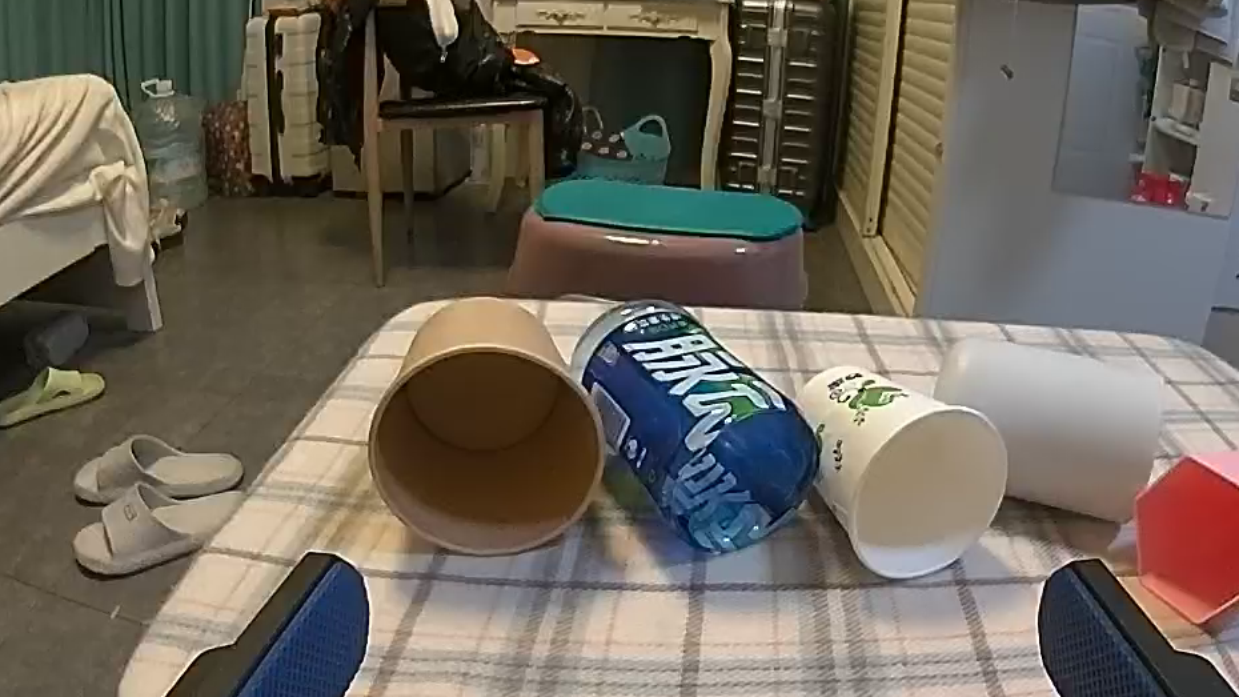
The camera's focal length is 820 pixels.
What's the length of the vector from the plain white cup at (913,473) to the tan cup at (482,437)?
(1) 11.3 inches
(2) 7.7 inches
2
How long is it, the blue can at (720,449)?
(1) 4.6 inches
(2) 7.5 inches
1
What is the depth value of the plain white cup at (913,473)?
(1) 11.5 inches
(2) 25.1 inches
1
